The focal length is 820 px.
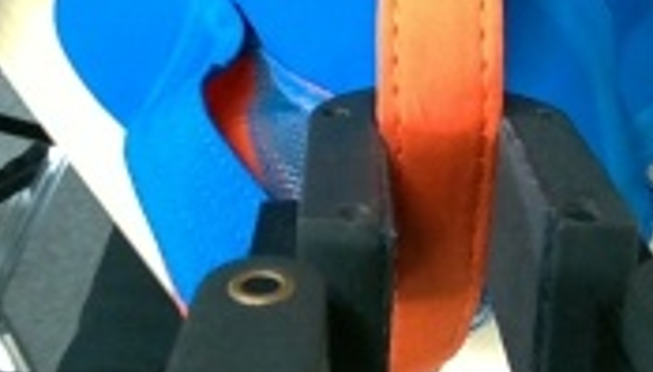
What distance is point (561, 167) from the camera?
8.3cm

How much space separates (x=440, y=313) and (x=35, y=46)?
26.4cm

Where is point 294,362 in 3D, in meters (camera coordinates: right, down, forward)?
(-0.002, 0.013, 0.063)

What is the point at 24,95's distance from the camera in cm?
32.5

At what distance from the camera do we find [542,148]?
0.086m

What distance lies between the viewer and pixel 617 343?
0.250ft

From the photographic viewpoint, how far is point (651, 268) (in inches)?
2.87

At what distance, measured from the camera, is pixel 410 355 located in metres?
0.111

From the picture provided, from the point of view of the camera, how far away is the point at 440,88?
0.095m

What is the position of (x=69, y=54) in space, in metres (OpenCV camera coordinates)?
(-0.080, -0.041, 0.255)

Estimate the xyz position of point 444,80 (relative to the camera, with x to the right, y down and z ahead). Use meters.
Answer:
(0.014, -0.012, 0.095)

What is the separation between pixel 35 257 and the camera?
1355mm

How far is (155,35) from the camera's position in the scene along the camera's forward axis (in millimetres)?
237
